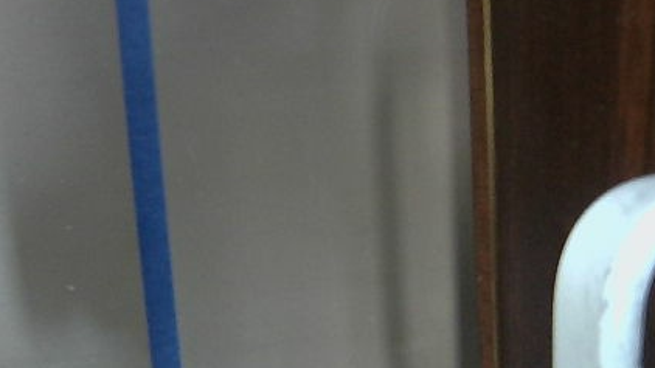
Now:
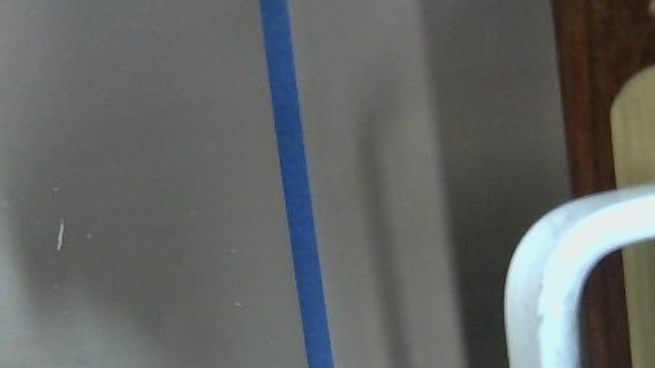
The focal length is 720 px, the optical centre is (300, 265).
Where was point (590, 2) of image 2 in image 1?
moved
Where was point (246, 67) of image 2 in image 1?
[91, 20]
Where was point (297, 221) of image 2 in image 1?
[145, 199]
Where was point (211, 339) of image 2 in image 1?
[38, 324]
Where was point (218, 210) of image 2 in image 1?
[51, 180]
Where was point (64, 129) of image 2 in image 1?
out of view
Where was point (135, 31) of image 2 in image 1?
out of view
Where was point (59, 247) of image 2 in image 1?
out of view
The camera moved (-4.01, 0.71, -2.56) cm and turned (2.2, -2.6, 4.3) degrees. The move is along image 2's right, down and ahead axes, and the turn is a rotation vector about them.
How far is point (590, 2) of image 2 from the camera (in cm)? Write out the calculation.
Same point in image 1: it moved, so can't triangulate
Estimated depth ≈ 15.6 cm
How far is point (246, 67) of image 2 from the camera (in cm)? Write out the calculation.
Same point in image 1: (91, 20)
Lens distortion: small
Without the rotation = (91, 20) rotated by (-2.2, 2.6, -4.3) degrees = (112, 68)
Shift in x = 112 − 246 = -134 px
Pixels from centre = 112 − 300 = -188 px
Depth = (focal length × move right − pixels from centre × move ahead) ÷ shift = (720 × (-4.01) − (-188) × (-2.56)) ÷ (-134) = (-2887.2 − 481.28) ÷ (-134) = -3368.48 ÷ (-134) = 25.1 cm
